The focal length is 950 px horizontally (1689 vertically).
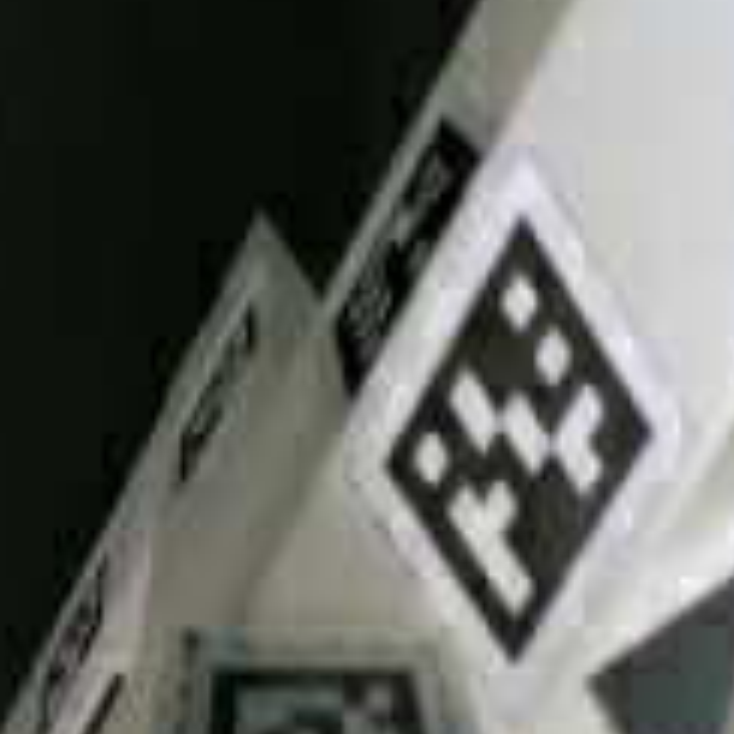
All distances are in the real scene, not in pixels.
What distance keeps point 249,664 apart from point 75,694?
0.097 m

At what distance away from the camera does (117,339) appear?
0.195 meters

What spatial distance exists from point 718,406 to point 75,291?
0.432ft

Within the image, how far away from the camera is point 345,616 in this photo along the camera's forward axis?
100 mm

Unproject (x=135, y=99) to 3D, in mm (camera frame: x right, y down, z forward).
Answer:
(-47, -30, 188)

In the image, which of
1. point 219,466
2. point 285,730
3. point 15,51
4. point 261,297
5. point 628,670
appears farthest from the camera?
point 628,670

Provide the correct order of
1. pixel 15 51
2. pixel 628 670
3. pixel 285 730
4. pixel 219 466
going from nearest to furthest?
pixel 285 730
pixel 219 466
pixel 15 51
pixel 628 670

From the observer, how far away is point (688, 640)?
8.86 inches

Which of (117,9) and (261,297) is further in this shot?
(117,9)

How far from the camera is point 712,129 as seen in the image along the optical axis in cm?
9.8

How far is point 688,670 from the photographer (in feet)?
0.741

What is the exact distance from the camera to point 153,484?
0.586 ft

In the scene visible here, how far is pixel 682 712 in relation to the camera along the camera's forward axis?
0.745 ft

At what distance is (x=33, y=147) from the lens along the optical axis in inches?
7.35

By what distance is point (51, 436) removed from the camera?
0.196 metres

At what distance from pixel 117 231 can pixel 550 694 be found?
118 mm

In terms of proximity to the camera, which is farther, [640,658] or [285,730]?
[640,658]

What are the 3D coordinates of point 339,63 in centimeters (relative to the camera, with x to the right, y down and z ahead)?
(-0.6, -3.4, 19.3)

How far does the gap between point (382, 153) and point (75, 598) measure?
84 mm

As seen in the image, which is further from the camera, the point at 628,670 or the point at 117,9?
the point at 628,670

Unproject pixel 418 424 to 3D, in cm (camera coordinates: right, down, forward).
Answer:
(0.5, 0.3, 9.8)

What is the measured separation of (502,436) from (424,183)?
0.066 ft
